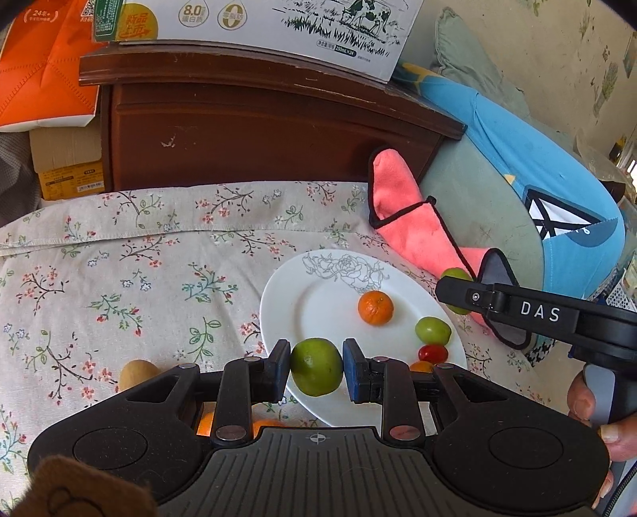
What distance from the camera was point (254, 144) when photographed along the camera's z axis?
29.6 cm

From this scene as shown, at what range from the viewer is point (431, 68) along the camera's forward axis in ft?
1.806

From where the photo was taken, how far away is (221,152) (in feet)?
0.937

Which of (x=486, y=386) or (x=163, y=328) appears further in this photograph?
(x=163, y=328)

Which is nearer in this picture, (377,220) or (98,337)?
(98,337)

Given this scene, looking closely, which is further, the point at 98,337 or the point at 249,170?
the point at 249,170

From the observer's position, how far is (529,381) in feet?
0.948

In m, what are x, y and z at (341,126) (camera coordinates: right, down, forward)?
(0.026, -0.176, 0.320)

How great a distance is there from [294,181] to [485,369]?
1.019 ft

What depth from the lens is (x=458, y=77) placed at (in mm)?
520

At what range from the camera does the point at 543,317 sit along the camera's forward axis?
105mm

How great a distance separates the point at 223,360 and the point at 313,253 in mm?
143

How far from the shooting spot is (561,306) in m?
0.096

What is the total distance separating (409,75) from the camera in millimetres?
452

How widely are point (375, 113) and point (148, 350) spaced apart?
13.56 inches

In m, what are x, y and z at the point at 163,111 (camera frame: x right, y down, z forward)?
(-0.148, -0.156, 0.222)

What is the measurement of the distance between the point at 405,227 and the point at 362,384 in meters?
0.322

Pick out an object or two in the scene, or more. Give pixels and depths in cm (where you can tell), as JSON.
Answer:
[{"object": "brown fruit", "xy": [137, 374], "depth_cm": 15.2}, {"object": "pink mitt", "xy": [418, 235], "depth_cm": 39.2}, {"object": "floral cloth", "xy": [139, 259], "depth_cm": 24.1}, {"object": "white plate", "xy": [302, 302], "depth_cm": 26.0}, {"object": "round green fruit", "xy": [316, 365], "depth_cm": 13.7}, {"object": "partly hidden orange fruit", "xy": [421, 365]}]
